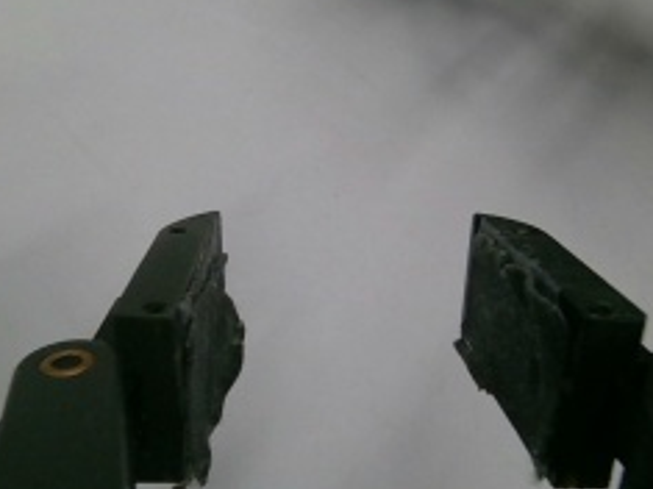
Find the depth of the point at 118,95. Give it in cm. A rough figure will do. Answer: 19 cm
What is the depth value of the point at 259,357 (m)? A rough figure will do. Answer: 0.16 m
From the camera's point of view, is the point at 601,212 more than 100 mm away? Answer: yes
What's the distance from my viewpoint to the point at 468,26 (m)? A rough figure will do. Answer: 0.28 m
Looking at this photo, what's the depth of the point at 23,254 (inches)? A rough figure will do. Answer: 6 in
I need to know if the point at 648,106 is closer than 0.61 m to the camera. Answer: yes
